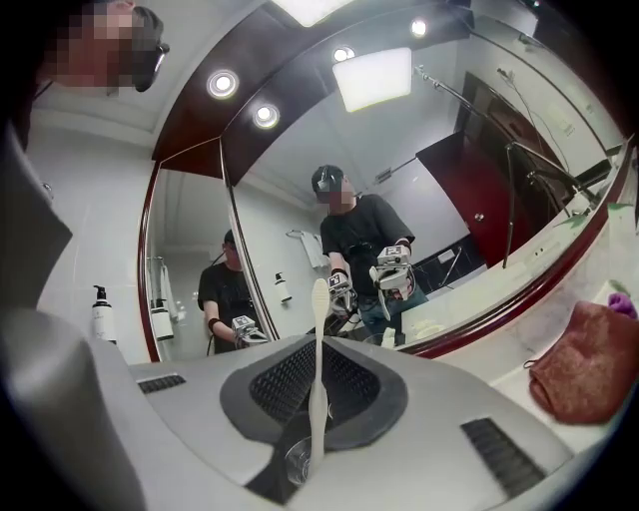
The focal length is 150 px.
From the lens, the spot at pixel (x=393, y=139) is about 125 cm away.
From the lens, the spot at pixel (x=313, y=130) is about 95 cm away.
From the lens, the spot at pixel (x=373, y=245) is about 78 cm away.
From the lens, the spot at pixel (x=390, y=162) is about 159 cm away.
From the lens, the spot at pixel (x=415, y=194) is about 186 cm away.
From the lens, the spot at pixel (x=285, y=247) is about 112 cm away.
